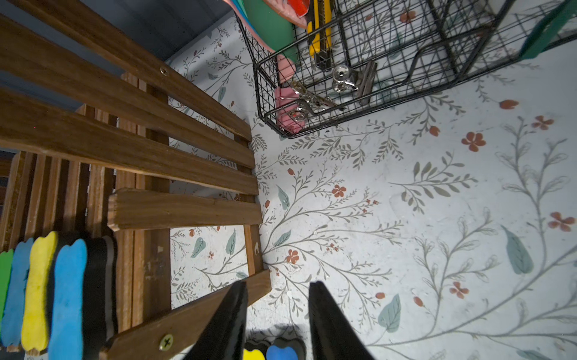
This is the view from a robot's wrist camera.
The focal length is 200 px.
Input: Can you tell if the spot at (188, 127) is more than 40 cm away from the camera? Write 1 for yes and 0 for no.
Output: 0
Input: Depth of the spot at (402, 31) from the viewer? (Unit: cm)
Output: Around 23.2 cm.
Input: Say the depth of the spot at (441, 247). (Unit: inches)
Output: Around 7.3 in.
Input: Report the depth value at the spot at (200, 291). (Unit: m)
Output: Around 0.291 m.
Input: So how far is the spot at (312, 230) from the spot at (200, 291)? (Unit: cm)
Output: Around 18.7 cm.
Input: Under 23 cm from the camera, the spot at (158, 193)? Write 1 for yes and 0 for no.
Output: 1
